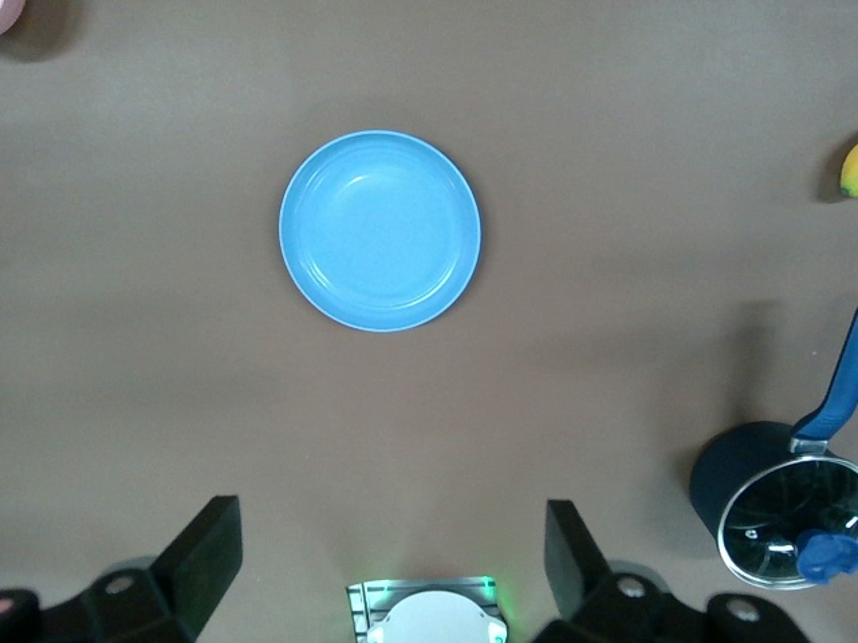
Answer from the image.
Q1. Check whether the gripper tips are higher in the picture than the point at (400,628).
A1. yes

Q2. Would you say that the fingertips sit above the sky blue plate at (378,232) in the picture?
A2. no

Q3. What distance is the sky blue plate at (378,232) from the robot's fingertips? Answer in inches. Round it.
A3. 15 inches

